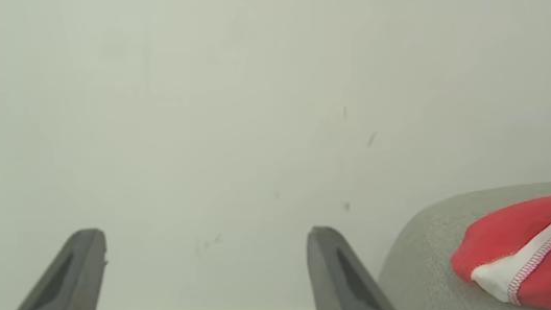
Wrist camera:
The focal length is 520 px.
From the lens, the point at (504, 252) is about 370 millimeters away.
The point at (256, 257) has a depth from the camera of 709 millimeters.
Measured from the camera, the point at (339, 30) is 611 millimeters away.
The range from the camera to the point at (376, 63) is 622 millimeters.
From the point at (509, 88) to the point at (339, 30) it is 209 millimeters.
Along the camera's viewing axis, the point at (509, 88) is 630 millimeters out.
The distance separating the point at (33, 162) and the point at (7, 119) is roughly 64 millimeters.
